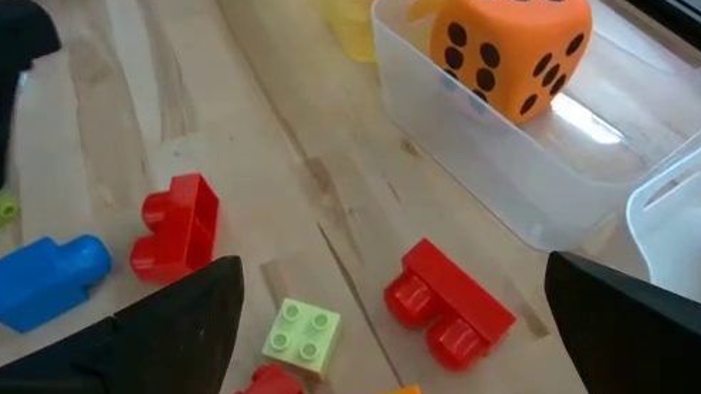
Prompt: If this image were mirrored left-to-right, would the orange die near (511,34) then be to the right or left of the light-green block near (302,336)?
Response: left

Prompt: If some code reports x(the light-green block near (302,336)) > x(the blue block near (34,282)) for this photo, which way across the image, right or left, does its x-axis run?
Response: right

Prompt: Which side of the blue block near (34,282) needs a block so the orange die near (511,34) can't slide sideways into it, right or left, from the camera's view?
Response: right

